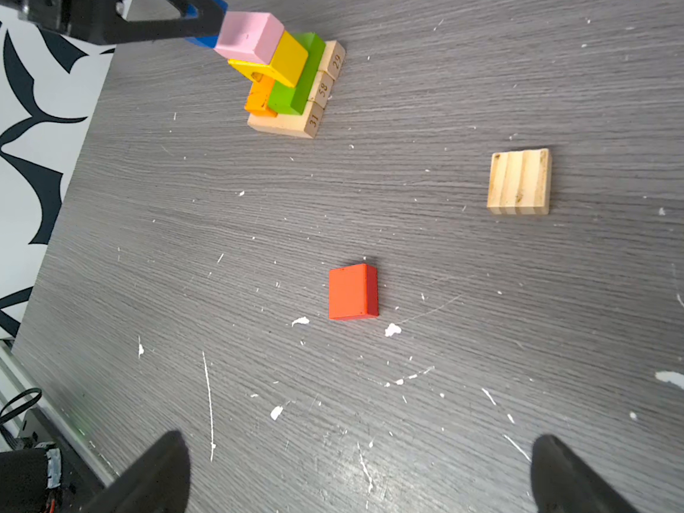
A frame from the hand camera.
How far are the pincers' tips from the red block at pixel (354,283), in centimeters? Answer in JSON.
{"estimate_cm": 15.7}
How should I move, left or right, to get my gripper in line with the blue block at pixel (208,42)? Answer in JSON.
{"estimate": "left"}
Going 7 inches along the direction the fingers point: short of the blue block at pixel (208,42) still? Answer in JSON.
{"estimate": true}
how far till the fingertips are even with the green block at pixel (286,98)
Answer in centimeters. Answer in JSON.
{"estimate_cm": 25.3}
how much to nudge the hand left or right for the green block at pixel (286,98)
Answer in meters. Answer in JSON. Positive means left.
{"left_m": 0.054}
